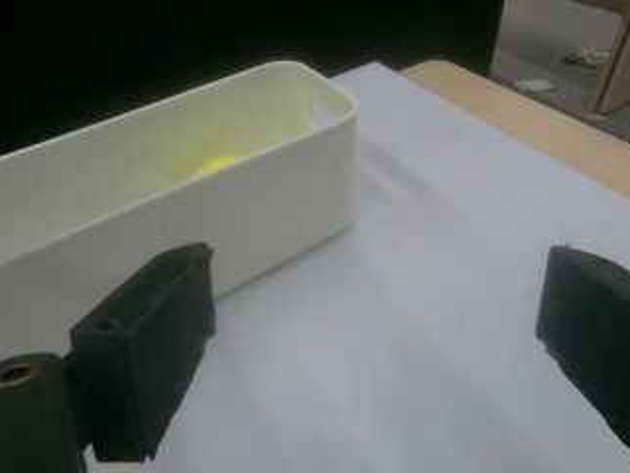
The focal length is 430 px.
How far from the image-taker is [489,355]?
233 millimetres

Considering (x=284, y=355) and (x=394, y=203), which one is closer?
(x=284, y=355)

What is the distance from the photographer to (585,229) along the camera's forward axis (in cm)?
29.0

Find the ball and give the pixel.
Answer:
[219,166]

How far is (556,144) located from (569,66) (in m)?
1.791

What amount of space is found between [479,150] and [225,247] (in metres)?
0.239

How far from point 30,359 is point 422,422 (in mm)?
192

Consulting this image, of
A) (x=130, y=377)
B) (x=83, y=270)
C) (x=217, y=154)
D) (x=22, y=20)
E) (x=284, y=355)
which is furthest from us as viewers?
(x=22, y=20)

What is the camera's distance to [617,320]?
0.072 m

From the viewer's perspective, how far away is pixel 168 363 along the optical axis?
0.076 m

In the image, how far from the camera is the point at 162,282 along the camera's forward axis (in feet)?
0.258

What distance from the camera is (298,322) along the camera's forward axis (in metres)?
0.263

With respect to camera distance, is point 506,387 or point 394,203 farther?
point 394,203

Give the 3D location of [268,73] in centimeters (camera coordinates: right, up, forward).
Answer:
(-3.2, 11.3, 29.9)

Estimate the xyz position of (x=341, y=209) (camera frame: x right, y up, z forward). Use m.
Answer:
(0.018, 0.018, 0.287)

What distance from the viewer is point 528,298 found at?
0.256 meters

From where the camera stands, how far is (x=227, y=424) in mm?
225

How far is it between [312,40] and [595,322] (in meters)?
1.104
